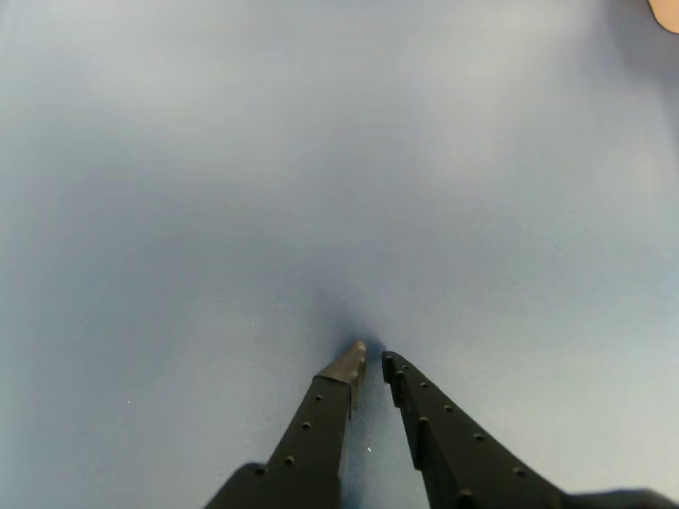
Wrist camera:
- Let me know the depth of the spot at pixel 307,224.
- Somewhere near 12.3 cm.
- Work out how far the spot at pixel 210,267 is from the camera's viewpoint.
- Estimated at 12.3 cm.
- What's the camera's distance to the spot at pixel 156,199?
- Roughly 12.7 cm from the viewpoint.
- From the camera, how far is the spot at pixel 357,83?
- 12.7 cm from the camera.
